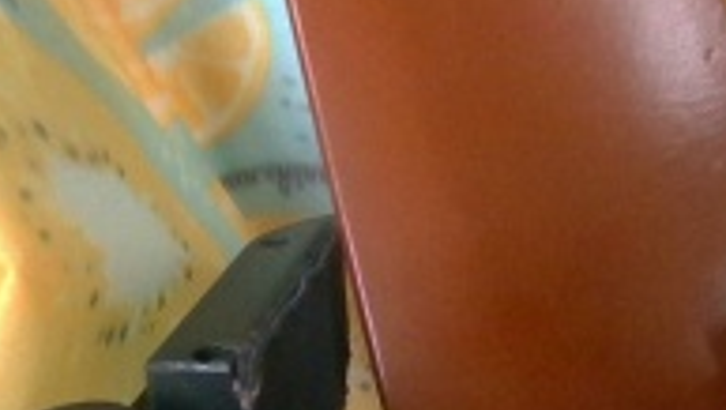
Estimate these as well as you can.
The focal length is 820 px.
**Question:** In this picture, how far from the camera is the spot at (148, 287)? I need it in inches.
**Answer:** 3 in

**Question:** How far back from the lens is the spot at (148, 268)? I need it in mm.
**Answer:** 79 mm

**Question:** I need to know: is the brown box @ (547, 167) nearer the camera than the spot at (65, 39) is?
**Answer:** Yes

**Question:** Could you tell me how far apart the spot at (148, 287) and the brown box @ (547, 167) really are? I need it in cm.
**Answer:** 4 cm

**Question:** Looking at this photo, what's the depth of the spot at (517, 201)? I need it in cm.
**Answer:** 8 cm

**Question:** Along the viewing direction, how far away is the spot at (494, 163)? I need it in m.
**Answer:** 0.08 m

